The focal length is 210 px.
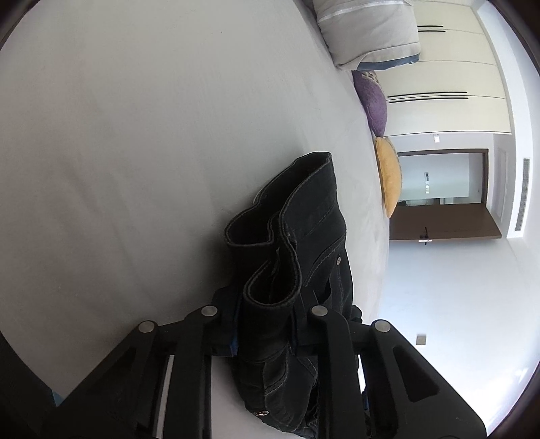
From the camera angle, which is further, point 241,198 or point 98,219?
point 241,198

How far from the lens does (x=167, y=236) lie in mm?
103

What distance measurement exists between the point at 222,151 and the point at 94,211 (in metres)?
0.091

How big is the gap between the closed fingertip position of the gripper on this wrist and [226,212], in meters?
0.047

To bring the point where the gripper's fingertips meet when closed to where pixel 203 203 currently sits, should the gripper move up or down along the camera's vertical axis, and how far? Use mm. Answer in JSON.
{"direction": "up", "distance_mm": 44}

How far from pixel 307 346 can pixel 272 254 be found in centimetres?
5.0

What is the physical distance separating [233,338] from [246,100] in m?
0.168

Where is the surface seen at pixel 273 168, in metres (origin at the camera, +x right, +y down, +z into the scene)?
(0.007, -0.046, 0.185)

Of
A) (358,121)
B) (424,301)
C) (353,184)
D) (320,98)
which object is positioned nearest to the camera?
(320,98)

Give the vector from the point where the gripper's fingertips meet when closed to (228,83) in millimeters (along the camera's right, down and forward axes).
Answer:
(-29, -141, 8)

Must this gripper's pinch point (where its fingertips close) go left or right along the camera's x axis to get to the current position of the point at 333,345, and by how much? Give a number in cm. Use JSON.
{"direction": "right", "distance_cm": 2.2}

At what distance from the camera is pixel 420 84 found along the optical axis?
1.454m

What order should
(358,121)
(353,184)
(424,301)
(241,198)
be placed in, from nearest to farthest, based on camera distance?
1. (241,198)
2. (353,184)
3. (358,121)
4. (424,301)

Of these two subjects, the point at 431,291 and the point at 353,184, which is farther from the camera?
the point at 431,291

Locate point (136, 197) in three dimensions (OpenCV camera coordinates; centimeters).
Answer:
(-6.4, -1.0, 8.9)

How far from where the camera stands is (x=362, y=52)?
13.77 inches

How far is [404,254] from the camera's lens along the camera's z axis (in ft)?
7.574

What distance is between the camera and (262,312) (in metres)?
0.076

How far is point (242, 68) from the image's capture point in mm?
150

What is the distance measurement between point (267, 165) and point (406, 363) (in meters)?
0.170

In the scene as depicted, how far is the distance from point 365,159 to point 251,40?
612 millimetres

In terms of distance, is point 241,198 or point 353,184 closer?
point 241,198

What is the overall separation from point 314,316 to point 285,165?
157mm

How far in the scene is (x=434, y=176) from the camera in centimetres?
296.4

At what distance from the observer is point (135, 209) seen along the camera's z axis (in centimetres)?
8.8

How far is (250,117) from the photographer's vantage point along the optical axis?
6.25 inches

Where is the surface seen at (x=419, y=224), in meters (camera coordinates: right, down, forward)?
(2.264, 0.083, 2.471)
